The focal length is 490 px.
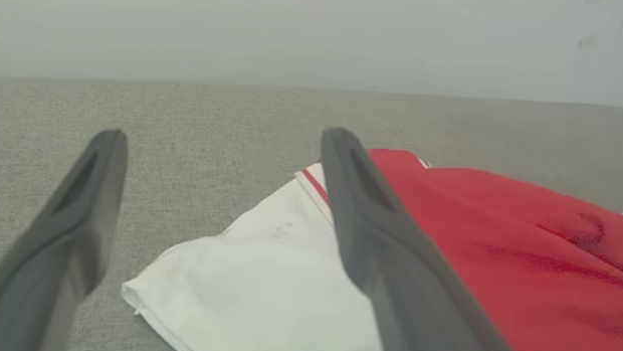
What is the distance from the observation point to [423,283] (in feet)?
0.240

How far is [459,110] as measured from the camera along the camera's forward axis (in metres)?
0.503

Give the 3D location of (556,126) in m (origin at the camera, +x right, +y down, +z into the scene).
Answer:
(0.243, -0.051, 0.520)

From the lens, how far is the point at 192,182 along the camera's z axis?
30.2 cm

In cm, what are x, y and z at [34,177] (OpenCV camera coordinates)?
(-16.3, 0.2, 27.2)

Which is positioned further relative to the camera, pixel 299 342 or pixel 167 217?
pixel 167 217

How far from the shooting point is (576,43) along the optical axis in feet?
2.640

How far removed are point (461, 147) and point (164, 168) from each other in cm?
24.9

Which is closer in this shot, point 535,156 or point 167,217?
point 167,217

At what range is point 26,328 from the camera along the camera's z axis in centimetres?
6.1

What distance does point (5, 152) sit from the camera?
0.936 feet

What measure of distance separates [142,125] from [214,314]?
181mm

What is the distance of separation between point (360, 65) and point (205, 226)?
48.3cm

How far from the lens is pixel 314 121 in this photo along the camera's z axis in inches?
16.24

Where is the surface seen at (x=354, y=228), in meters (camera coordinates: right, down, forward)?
(0.007, 0.009, 0.086)

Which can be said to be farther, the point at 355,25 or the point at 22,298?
the point at 355,25

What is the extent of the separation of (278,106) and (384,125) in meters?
0.092

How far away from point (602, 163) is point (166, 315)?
0.413 meters

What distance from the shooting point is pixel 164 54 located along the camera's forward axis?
594mm

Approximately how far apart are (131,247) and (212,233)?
4.5 centimetres

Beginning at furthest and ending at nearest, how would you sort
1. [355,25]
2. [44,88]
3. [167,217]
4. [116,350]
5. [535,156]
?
[355,25]
[535,156]
[44,88]
[167,217]
[116,350]

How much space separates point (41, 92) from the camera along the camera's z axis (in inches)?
14.35

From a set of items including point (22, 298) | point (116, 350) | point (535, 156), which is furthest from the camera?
point (535, 156)
